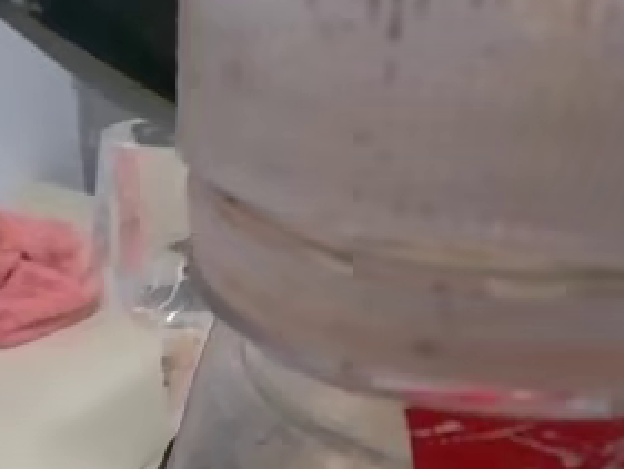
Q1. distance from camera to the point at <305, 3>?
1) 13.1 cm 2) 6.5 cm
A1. 2

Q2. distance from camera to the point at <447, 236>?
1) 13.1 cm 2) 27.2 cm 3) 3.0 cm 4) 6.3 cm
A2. 4

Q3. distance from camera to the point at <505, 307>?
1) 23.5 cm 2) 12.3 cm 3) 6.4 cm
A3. 3

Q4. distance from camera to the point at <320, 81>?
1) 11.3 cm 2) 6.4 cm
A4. 2

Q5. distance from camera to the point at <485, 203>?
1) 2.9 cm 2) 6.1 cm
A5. 2

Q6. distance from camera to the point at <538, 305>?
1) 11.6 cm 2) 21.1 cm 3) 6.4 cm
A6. 3

